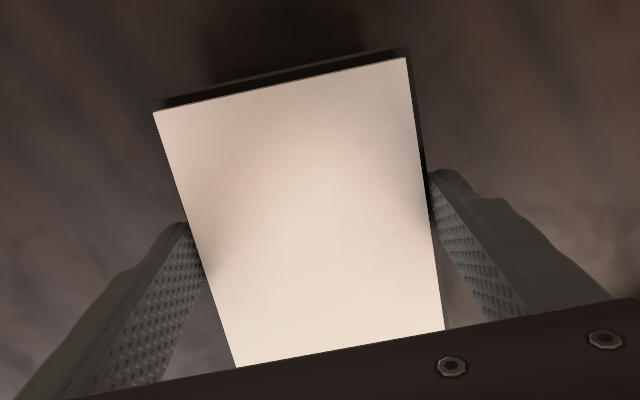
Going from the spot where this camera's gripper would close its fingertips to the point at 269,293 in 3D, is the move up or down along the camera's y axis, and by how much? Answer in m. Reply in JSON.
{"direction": "down", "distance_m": 0.026}

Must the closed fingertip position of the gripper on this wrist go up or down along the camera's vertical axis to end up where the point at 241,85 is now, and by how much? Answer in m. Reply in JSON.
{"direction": "up", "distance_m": 0.048}

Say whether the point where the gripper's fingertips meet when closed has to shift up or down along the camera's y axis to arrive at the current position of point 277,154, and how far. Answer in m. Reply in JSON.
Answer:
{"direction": "up", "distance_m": 0.025}

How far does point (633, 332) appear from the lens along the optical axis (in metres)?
0.064

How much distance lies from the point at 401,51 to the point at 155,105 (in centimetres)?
8.5

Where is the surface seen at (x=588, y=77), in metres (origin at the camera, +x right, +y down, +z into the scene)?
(0.110, -0.050, 0.197)

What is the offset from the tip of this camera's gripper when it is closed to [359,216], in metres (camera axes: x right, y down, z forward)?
(0.017, -0.004, -0.015)

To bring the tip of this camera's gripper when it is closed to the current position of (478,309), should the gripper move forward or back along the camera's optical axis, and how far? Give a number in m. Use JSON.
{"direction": "forward", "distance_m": 0.048}

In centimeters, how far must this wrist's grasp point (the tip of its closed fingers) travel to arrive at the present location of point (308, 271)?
1.9

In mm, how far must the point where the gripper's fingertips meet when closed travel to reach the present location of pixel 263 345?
52

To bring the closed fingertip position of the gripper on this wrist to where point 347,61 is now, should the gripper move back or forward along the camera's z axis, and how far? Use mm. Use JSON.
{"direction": "back", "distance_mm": 26}

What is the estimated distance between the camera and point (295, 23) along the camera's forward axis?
7.45 inches

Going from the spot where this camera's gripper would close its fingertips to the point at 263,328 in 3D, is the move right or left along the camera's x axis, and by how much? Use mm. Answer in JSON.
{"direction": "left", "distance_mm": 19}

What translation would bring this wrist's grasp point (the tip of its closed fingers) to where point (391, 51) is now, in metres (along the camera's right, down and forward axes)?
(0.026, -0.059, -0.027)

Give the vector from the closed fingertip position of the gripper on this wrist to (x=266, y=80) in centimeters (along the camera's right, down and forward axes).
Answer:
(-1.5, -5.0, -2.4)

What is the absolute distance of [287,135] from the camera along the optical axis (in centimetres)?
16.0

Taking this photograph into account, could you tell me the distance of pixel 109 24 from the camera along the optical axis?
189 millimetres

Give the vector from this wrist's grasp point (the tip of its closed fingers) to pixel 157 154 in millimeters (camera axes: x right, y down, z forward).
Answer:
(-68, -29, 21)
